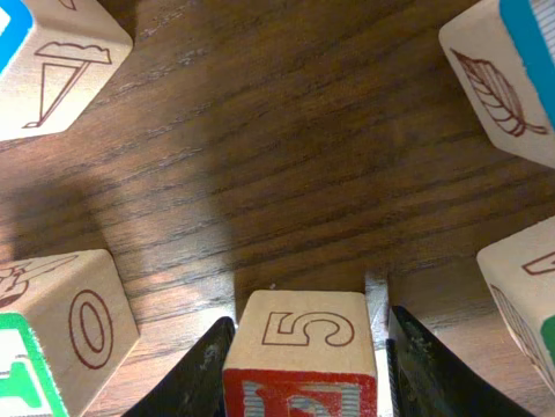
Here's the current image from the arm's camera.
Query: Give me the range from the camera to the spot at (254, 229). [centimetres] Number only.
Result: 9.6
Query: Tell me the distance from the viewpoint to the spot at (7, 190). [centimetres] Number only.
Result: 10.2
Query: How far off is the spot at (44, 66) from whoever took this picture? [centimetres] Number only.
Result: 6.9
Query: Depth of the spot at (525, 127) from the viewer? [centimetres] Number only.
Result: 6.0
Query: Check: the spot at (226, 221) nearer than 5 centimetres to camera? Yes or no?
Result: No
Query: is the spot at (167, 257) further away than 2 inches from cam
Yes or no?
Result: Yes
